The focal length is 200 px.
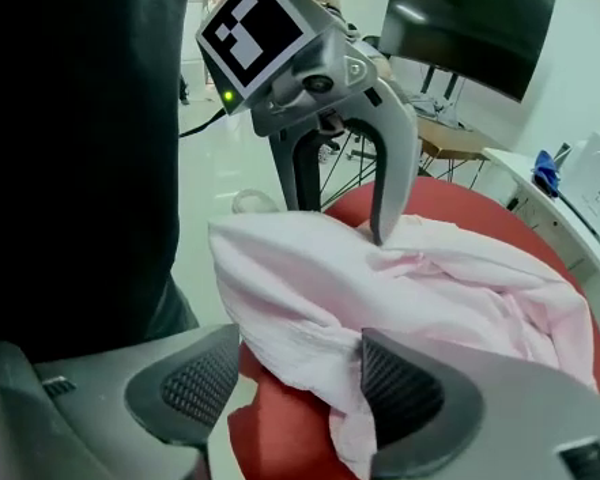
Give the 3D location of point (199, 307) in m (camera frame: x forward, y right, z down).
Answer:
(1.019, -0.538, 0.368)

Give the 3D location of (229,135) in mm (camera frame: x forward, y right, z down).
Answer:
(2141, -822, -1204)

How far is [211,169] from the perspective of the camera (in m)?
1.719

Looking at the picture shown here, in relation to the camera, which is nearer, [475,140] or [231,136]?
[475,140]

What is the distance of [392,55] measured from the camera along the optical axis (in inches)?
48.15

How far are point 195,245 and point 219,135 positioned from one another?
1566mm

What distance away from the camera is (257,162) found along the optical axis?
1852 mm

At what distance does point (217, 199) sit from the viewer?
1.498 meters

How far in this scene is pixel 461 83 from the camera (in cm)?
109.7

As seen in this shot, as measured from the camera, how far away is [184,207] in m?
1.416

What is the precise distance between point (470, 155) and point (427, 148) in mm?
169

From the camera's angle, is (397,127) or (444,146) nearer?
(397,127)

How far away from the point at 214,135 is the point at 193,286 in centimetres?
184.5

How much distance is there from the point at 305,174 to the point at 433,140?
1.505 feet

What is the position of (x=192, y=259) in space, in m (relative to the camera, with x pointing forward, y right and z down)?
(1.183, -0.660, 0.121)

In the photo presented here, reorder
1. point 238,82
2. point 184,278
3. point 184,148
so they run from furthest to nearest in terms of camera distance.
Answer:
point 184,148 > point 184,278 > point 238,82

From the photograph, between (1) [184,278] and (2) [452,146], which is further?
(1) [184,278]

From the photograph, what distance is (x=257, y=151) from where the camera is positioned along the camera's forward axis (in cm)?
197.8

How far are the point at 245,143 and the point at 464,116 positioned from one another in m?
2.088

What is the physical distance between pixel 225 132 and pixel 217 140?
0.230m

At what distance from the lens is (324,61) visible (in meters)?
0.076

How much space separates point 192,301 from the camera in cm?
103.3

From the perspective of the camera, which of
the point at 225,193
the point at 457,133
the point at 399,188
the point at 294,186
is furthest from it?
the point at 225,193
